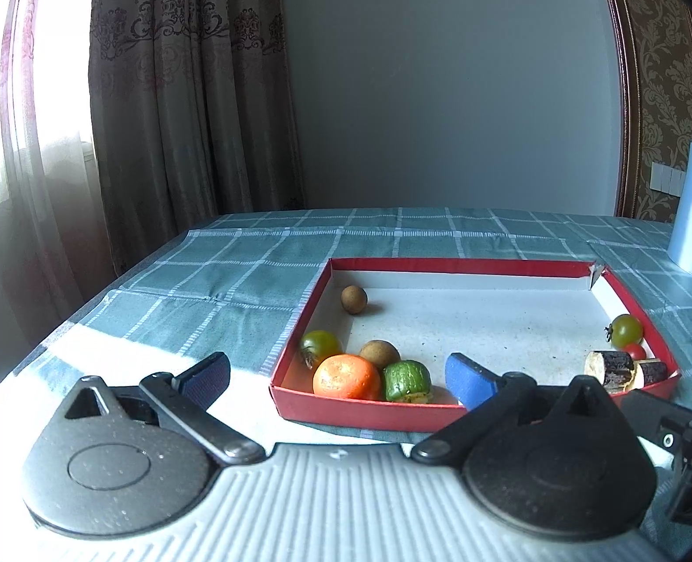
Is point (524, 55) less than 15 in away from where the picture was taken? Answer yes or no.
No.
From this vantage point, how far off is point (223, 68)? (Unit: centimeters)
79.8
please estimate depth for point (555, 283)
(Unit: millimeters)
313
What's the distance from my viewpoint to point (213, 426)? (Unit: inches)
2.7
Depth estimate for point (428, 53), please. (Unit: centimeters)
92.2
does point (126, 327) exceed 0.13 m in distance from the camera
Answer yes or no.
Yes.
